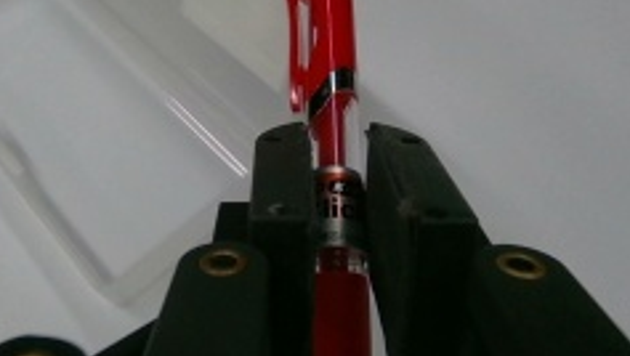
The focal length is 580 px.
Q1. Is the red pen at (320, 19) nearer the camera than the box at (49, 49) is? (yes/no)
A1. Yes.

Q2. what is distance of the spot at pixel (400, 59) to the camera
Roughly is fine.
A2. 24 cm.

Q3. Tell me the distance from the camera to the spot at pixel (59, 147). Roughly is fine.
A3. 22 cm.

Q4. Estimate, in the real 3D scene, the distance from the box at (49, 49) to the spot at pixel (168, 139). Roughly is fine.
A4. 8 cm.

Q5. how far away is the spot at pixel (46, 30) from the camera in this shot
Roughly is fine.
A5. 25 cm.

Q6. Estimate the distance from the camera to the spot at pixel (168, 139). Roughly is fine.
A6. 23 cm.

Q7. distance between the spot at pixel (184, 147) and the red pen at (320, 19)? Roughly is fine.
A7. 13 cm.

